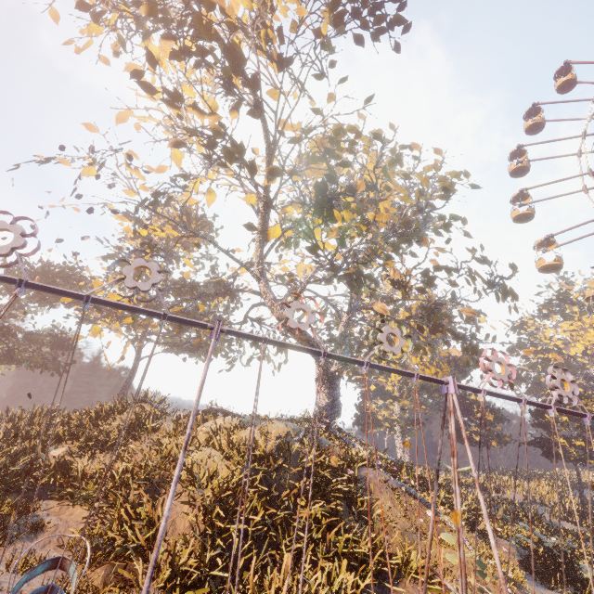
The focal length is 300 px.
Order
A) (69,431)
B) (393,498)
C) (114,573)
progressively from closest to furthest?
(114,573)
(393,498)
(69,431)

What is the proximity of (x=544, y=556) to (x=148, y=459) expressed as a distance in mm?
21670

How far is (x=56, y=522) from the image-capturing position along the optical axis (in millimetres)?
10844

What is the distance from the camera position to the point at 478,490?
618 cm

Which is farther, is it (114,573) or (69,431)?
(69,431)

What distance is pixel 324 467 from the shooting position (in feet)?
41.4

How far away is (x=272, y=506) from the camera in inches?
427

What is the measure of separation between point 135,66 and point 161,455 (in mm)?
18917

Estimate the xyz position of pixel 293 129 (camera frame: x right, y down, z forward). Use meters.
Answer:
(-0.20, -10.38, 18.41)

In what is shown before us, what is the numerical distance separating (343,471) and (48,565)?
11382 millimetres

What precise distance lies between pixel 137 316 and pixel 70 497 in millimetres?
9848

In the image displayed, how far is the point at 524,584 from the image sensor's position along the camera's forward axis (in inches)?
441

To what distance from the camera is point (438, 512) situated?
1315 centimetres

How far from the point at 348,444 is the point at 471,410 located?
37.2m

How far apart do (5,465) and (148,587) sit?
14889 millimetres

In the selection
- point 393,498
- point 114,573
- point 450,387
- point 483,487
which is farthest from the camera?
point 483,487

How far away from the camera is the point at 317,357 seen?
815 inches

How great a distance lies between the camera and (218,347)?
44.0 metres

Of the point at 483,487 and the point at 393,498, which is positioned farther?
the point at 483,487

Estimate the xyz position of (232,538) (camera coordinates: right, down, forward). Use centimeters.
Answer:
(-202, 758, 931)

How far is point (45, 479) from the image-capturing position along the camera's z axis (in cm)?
1330

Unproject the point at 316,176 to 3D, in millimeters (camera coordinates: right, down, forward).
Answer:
(1267, -7632, 18859)

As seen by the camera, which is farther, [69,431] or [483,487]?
[483,487]
